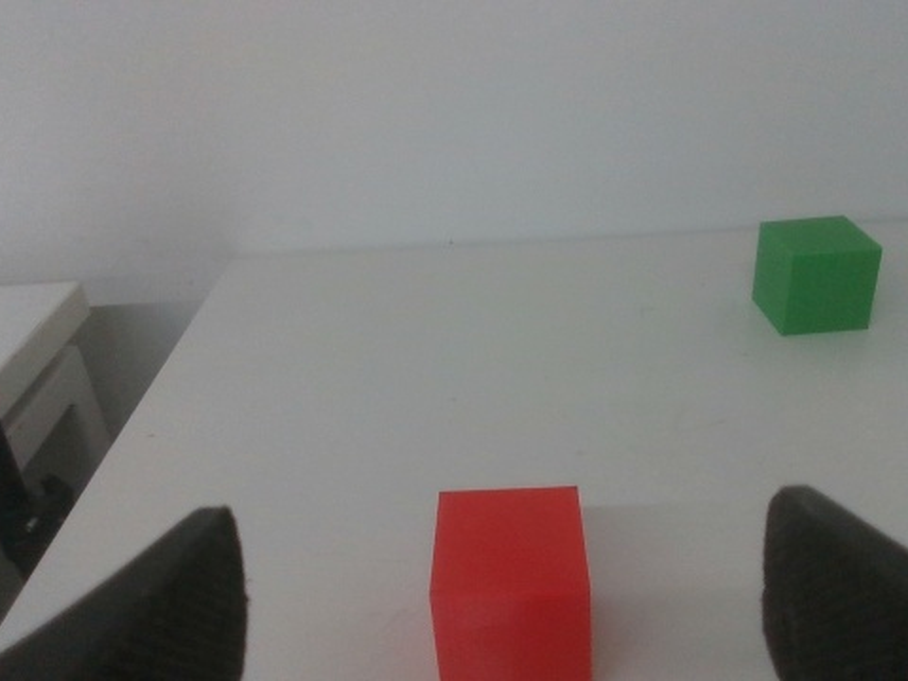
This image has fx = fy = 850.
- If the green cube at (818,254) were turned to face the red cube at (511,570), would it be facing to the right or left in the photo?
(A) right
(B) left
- (B) left
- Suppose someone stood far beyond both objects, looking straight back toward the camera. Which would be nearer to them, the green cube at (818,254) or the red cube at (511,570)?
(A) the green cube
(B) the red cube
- (A) the green cube
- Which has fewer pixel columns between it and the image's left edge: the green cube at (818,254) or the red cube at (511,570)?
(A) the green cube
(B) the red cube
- (B) the red cube
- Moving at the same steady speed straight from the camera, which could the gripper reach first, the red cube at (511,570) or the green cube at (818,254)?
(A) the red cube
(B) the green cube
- (A) the red cube
